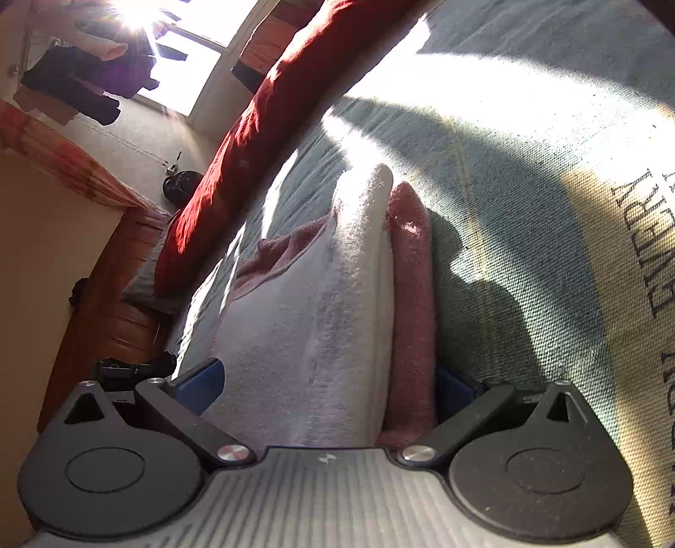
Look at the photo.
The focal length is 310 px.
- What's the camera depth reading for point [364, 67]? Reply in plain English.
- 46.7 cm from the camera.
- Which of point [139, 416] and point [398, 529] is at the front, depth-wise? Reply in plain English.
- The closer one is point [398, 529].
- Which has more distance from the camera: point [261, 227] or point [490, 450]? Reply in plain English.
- That's point [261, 227].
